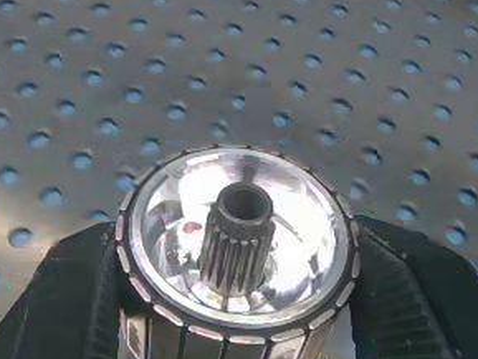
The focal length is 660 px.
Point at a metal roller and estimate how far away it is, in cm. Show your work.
Location: (234, 268)
Opposite edges: (124, 275), (354, 275)
Apparent size = 354 - 124 = 230 px
Real size ≈ 3.2 cm
Depth = focal length · real size / apparent size = 660 · 3.2 / 230 = 9.2 cm
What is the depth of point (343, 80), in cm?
24.1
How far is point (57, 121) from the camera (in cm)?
21.9
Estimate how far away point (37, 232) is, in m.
0.193
